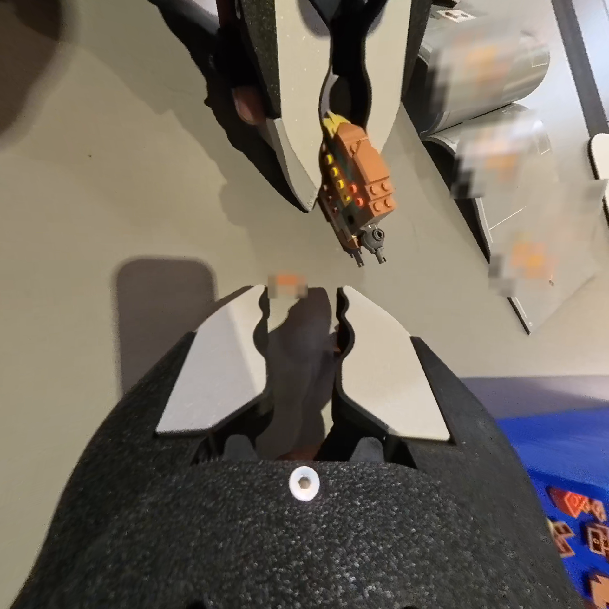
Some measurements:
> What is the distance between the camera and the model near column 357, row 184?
About 5.5 in from the camera.
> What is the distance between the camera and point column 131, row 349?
About 5.2 in from the camera.
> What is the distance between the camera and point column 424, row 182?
About 8.2 in from the camera.
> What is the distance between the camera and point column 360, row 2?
About 4.8 in from the camera.
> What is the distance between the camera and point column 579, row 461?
About 3.9 in from the camera.
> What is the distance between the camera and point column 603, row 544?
About 7.7 in from the camera.
